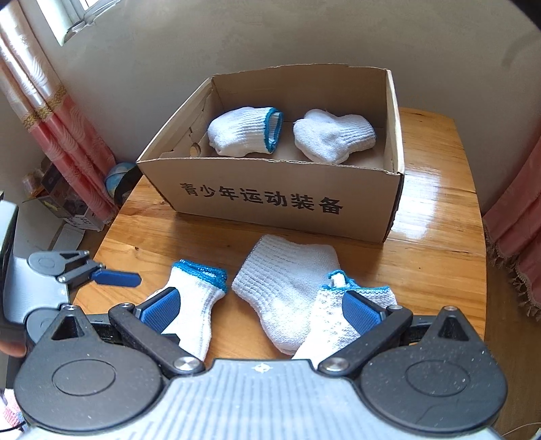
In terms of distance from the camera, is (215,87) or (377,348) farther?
(215,87)

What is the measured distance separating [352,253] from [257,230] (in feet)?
0.382

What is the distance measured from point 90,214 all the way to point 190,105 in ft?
3.664

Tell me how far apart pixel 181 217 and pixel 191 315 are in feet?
0.546

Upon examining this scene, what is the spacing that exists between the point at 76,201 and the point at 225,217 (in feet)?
3.984

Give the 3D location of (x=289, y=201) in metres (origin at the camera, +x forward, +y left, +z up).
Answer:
(0.247, -0.025, 0.032)

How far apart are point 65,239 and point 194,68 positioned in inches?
52.48

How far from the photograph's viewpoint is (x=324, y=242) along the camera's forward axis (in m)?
0.275

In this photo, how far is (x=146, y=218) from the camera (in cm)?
37.6

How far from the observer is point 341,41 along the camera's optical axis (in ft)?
1.390

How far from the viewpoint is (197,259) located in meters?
0.309

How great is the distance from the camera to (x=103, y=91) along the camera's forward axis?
0.703 m

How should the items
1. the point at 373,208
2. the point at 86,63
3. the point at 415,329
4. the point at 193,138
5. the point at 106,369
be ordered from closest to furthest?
the point at 106,369
the point at 415,329
the point at 373,208
the point at 193,138
the point at 86,63

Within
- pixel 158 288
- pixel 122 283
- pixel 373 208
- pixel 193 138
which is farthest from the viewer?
pixel 193 138

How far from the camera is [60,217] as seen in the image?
113.4 cm

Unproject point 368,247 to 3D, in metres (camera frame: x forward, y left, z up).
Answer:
(0.259, -0.115, -0.015)

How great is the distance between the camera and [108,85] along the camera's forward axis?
67.4 cm

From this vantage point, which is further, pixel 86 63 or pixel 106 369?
pixel 86 63

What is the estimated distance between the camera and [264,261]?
9.72 inches

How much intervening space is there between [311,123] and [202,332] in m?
0.296

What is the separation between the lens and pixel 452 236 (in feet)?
0.771

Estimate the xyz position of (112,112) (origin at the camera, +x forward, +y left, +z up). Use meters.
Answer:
(0.800, 0.616, 0.493)

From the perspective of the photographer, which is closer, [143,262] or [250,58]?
[143,262]
